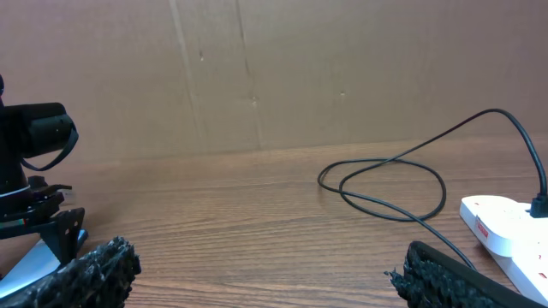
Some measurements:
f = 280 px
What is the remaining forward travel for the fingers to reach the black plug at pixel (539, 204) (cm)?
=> 15.3 cm.
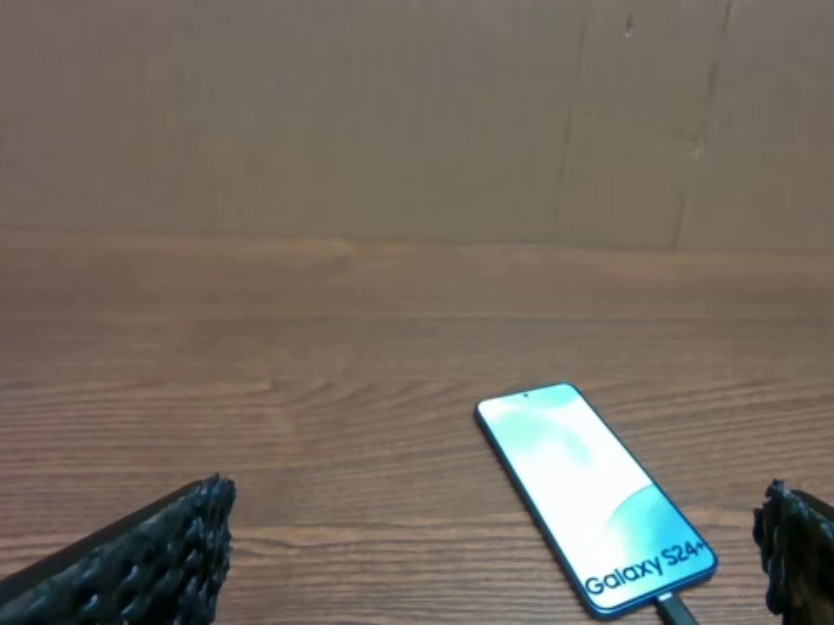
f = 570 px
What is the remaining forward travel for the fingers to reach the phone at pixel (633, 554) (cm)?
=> 12.7 cm.
